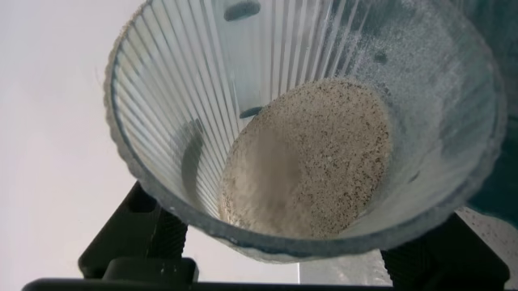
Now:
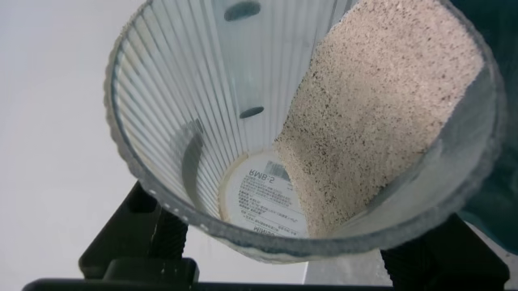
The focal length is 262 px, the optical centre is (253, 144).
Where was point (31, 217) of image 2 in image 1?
out of view
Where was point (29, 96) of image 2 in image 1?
out of view
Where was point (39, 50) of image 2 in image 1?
out of view
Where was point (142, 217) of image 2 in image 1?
on the gripper
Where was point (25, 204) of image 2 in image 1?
out of view
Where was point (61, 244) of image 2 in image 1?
out of view
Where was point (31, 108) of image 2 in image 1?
out of view
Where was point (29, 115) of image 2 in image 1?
out of view
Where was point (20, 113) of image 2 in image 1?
out of view
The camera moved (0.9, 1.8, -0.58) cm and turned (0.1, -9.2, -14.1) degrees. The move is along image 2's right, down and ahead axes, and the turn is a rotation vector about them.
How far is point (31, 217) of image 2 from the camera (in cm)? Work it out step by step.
Match in image 1: out of view, so can't triangulate
Depth by eye ≈ 42.5 cm
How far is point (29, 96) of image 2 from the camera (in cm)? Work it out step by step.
Match in image 1: out of view, so can't triangulate
Depth by eye ≈ 39.5 cm
